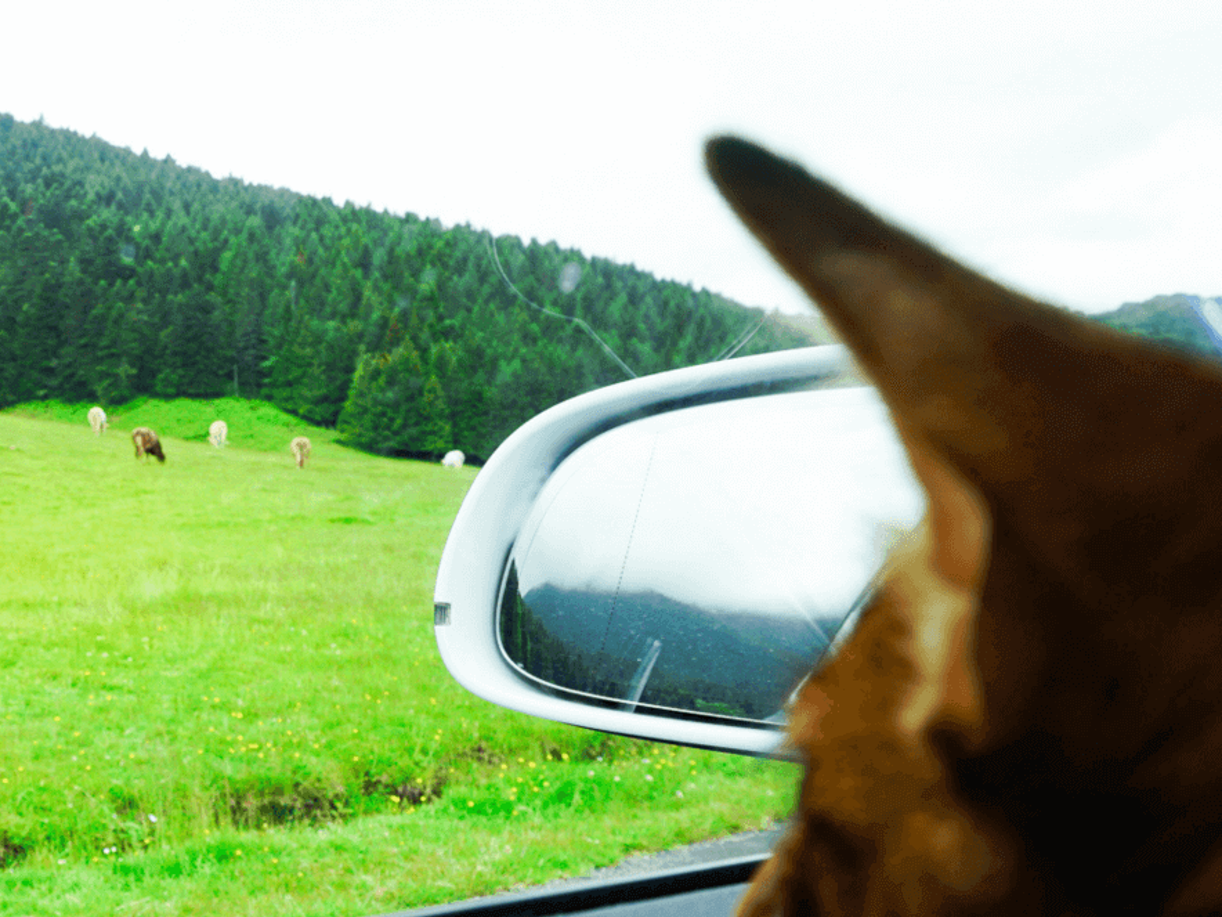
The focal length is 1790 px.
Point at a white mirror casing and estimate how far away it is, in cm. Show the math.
Location: (678, 549)
Edge pixels: (444, 661), (897, 437)
Span in the image = √((897 − 444)² + (661 − 437)²) = 505 px
True span ≈ 19.0 cm
Depth = focal length × true span / span in the image = 1790 × 19.0 / 505 = 67.3 cm
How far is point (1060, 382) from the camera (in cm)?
21.0
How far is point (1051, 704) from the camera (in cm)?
22.7
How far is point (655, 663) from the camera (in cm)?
68.9
